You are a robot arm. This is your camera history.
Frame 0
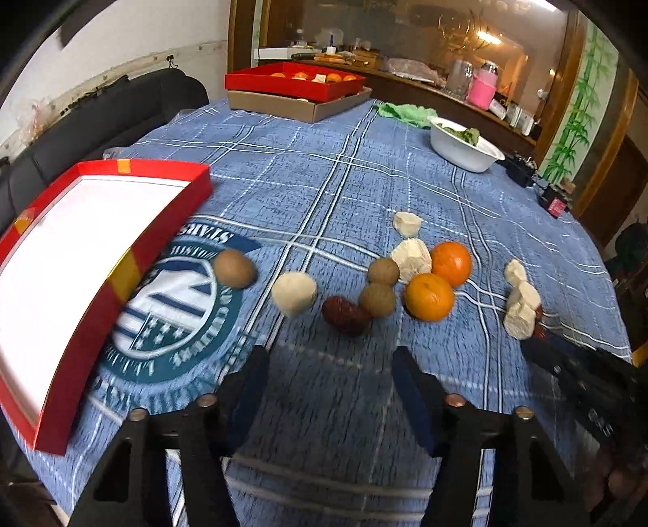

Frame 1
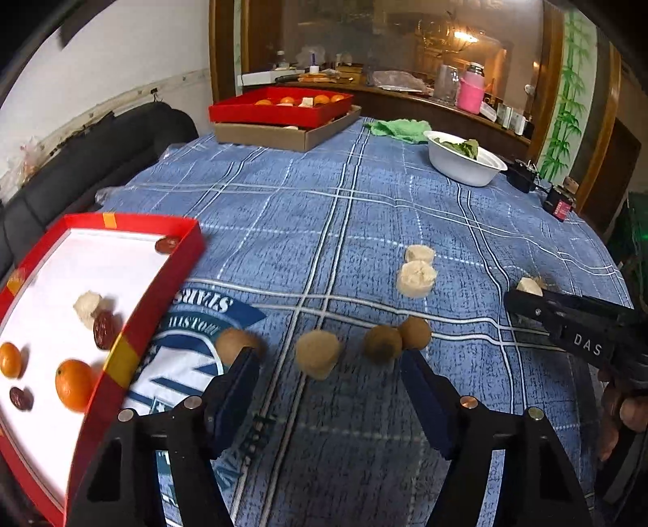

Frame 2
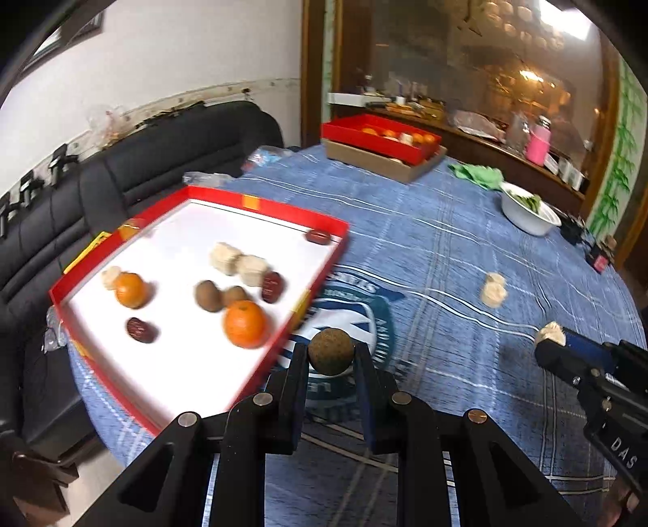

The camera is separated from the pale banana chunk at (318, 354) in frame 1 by 5 in.
